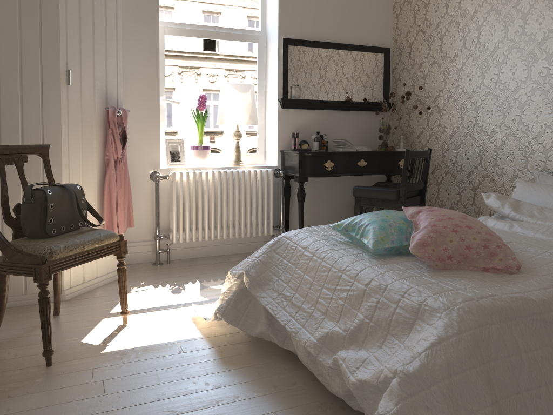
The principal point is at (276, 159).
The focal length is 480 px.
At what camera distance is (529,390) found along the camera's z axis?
1159 mm

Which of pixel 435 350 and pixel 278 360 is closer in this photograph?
pixel 435 350

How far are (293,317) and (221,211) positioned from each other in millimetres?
1916

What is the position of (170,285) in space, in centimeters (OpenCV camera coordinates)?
(-67, 79, 300)

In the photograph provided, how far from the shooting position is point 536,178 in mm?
2943

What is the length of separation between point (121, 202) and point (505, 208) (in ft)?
7.46

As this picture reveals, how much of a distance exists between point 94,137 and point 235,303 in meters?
1.45

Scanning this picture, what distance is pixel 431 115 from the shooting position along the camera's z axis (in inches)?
152

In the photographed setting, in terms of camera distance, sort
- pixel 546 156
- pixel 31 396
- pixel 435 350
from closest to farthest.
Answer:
1. pixel 435 350
2. pixel 31 396
3. pixel 546 156

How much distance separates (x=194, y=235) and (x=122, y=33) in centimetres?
154

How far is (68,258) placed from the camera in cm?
204

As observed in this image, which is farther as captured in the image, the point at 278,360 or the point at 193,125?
the point at 193,125

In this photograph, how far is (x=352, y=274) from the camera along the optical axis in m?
1.63

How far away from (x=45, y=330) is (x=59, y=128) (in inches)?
46.0

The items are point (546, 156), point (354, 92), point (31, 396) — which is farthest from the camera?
point (354, 92)

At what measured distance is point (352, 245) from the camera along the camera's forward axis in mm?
1916

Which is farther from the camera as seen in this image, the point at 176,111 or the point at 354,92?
the point at 354,92

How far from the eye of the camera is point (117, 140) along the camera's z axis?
2.98 m

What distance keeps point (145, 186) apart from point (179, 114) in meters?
0.67

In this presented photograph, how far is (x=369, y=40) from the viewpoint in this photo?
421 cm

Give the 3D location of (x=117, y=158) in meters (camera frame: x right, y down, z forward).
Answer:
(-1.01, -0.01, 3.03)

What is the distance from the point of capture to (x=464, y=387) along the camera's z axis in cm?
109

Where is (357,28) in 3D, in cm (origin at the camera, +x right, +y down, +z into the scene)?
(71, -114, 416)
